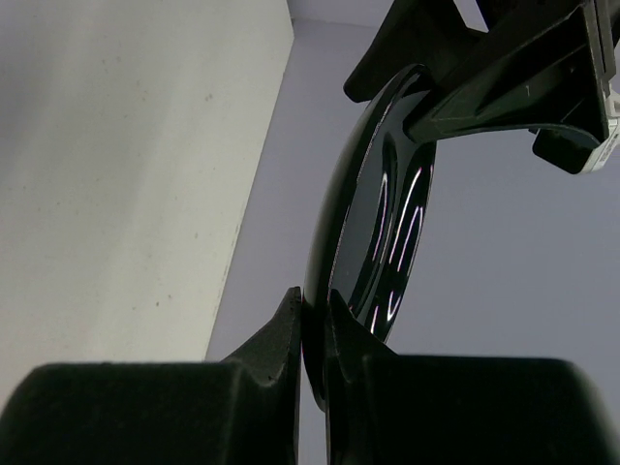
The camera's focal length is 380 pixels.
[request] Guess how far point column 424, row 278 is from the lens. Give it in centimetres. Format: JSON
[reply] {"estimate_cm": 63.6}
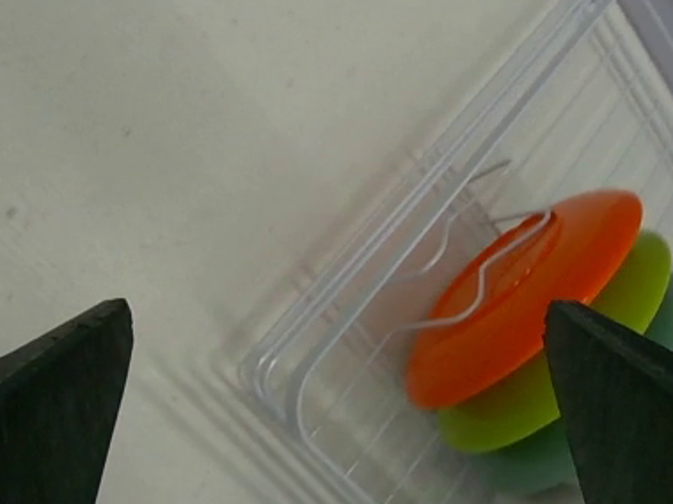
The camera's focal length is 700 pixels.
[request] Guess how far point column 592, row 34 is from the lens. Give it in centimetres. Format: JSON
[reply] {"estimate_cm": 50.2}
